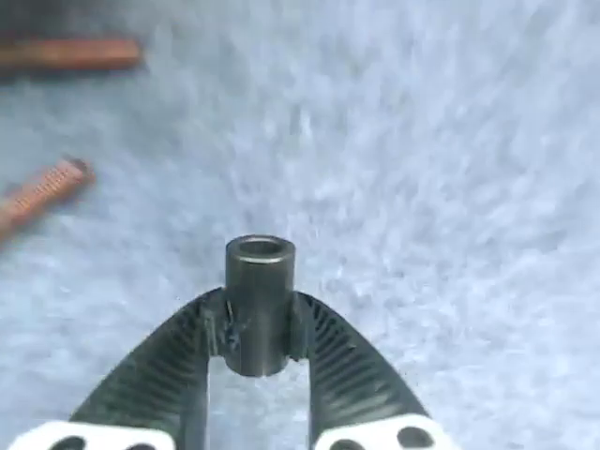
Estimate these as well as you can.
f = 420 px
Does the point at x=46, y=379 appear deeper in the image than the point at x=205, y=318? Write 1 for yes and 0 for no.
1
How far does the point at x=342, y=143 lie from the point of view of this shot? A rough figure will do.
122 mm
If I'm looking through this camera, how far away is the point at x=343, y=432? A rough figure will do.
76 mm
